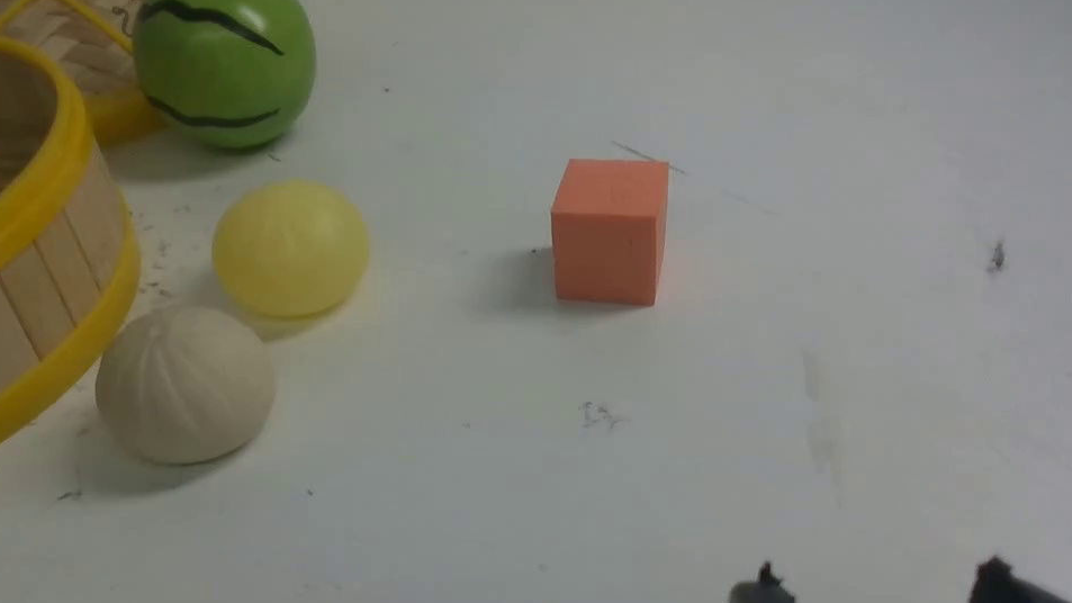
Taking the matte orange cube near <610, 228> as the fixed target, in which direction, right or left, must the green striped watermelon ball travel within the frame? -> right
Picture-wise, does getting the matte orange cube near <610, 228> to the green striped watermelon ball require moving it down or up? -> up
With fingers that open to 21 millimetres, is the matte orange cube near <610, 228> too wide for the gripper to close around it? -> yes
